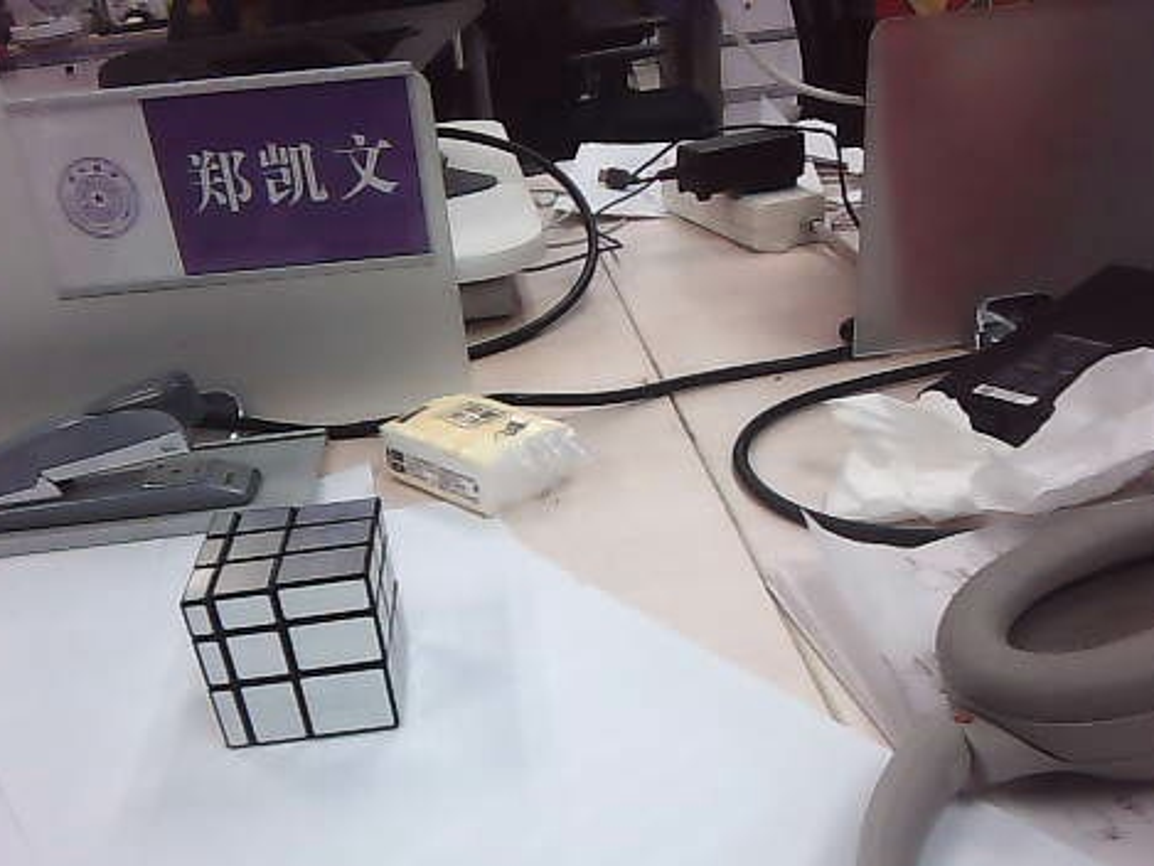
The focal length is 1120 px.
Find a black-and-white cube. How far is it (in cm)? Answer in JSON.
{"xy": [289, 601], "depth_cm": 33.8}
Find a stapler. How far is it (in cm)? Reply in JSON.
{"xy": [119, 461], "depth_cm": 50.8}
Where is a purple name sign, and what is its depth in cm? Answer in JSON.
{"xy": [279, 173], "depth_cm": 52.5}
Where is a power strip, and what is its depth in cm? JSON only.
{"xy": [771, 222], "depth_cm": 78.9}
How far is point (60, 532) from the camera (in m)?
0.51
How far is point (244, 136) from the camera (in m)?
0.52
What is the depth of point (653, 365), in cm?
62.8
